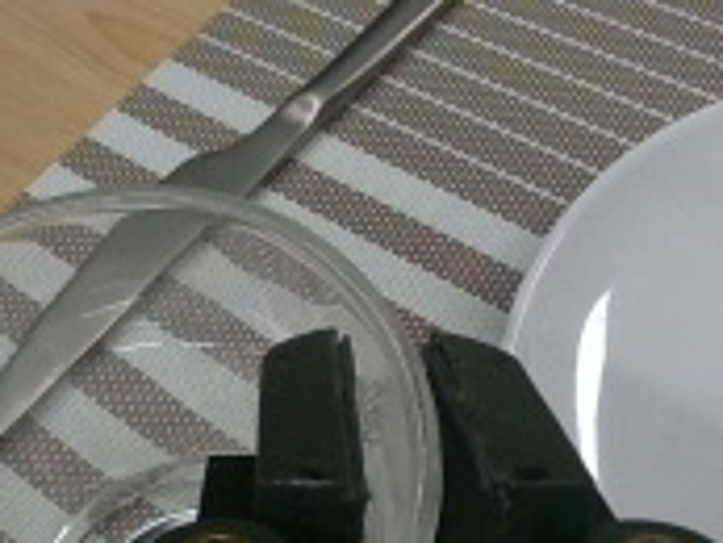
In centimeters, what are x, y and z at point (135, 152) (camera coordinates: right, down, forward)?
(-5.8, -3.0, 23.3)

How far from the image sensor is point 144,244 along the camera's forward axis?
153 mm

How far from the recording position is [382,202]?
0.221m

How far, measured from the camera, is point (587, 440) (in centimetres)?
17.4

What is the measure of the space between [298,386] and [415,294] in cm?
10.8

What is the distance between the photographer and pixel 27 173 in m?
0.230

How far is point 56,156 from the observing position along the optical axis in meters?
0.233

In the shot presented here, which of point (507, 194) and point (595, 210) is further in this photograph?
point (507, 194)

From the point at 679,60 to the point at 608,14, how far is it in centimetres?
2.4

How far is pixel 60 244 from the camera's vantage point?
151 mm

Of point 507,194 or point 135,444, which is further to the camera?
point 507,194

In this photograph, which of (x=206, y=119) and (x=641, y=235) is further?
(x=206, y=119)

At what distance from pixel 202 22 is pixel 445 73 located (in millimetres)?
71

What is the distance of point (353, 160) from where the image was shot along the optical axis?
0.229 m

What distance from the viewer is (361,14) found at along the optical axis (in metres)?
0.261

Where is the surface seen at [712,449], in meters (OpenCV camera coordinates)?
(0.068, 0.035, 0.178)

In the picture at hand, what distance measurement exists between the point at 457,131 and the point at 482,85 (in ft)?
0.058

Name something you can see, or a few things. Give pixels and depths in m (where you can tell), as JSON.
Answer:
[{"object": "striped placemat", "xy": [674, 39], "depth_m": 0.252}, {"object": "glass", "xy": [48, 457]}]
